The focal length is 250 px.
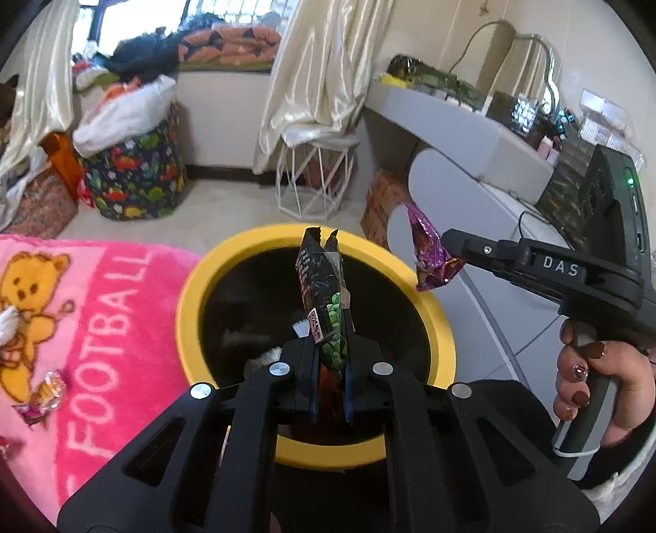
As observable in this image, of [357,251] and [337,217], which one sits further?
[337,217]

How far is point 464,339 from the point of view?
49.2 centimetres

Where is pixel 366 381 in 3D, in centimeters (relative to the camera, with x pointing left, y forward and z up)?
(-1.3, 7.7, -4.0)

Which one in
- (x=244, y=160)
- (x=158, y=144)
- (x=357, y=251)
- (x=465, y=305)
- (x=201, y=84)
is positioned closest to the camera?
(x=357, y=251)

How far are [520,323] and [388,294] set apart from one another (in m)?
0.29

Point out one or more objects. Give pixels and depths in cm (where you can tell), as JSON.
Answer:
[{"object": "yellow bin", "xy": [445, 340], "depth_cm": 23.8}, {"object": "pink bear blanket", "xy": [103, 311]}, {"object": "dark snack packet", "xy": [323, 286], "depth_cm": 10.2}, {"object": "wrapper", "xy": [430, 253], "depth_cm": 16.6}]

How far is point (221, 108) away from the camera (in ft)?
3.42

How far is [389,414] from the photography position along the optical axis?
65 millimetres

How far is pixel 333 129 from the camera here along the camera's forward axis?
0.98 meters

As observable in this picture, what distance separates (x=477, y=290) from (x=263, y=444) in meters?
0.55

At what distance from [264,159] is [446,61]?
1.21 meters

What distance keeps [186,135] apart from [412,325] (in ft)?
4.64

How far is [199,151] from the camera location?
3.887 ft

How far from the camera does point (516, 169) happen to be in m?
0.46

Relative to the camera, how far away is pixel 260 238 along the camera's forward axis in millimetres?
284

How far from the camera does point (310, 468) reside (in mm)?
125

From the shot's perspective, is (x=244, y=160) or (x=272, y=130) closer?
(x=272, y=130)

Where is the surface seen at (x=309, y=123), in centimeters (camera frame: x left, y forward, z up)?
(8.5, 105.7, 64.0)
